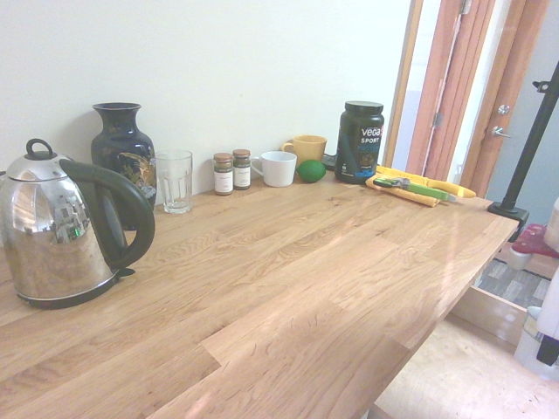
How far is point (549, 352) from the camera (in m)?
0.46
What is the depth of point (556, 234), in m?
0.40
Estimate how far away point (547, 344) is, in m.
0.46
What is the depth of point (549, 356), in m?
0.46
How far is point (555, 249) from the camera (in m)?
0.40
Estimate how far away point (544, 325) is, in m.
0.38
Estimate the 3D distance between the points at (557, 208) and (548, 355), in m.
0.21
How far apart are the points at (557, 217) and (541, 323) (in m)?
0.13
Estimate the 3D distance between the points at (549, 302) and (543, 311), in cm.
1.2
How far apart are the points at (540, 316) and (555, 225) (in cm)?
11.0
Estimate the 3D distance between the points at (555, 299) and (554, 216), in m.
0.10
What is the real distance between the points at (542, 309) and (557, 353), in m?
0.14
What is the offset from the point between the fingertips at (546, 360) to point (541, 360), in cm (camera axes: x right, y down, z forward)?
-0.9, -0.3, -0.3
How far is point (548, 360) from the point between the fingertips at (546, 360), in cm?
1.1
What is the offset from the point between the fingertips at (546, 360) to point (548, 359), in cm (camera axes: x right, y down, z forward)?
-0.5, -0.8, -1.1
